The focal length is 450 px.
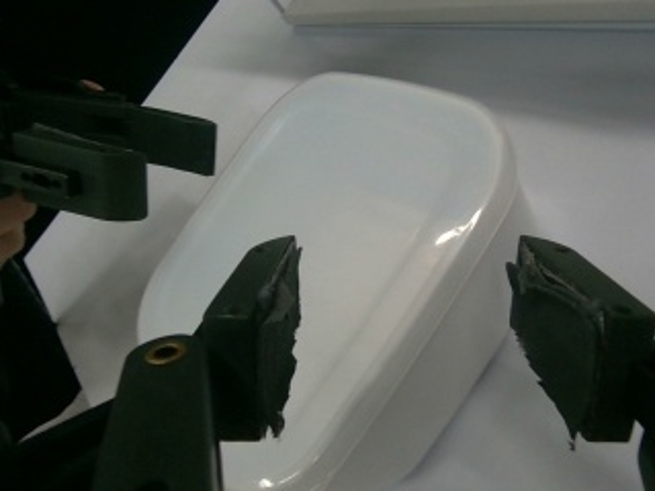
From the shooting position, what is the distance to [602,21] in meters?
0.168

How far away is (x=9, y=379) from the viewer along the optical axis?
1.209 ft

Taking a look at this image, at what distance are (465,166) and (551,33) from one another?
5.14 inches

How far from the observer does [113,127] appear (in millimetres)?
207

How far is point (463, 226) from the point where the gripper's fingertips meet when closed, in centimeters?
1.8

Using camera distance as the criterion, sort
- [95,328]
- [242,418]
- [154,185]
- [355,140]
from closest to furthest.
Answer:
[242,418], [355,140], [95,328], [154,185]

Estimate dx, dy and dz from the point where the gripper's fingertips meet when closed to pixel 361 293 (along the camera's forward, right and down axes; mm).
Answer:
(4, -11, 6)

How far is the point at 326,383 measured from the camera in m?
0.110

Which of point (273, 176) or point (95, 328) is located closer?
point (273, 176)

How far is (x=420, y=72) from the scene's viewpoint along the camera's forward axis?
235 millimetres

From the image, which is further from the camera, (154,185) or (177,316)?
(154,185)

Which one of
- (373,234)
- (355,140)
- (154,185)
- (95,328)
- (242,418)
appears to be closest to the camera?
(242,418)

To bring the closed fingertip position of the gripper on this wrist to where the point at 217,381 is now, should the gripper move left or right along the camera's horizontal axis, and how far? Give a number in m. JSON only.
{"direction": "left", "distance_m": 0.037}

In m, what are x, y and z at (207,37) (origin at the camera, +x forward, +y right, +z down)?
(0.434, -0.113, -0.198)

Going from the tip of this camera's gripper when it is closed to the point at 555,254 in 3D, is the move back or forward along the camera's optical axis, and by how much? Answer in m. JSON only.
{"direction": "back", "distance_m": 0.027}

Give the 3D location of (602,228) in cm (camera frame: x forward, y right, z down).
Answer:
(14.5, 9.5, -0.6)

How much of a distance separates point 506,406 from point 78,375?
0.919 ft

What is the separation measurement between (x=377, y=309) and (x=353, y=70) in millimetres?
205

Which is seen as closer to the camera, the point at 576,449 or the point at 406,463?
the point at 576,449

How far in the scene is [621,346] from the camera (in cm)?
6.5

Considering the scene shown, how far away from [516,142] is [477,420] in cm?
11.2

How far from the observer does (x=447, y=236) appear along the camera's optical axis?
0.348ft

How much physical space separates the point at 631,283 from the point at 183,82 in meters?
0.400

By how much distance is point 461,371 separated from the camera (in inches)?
5.61

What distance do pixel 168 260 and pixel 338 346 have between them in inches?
3.67

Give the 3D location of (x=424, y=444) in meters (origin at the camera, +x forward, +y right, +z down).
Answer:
(0.146, 0.033, 0.067)

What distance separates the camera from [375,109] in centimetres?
14.2
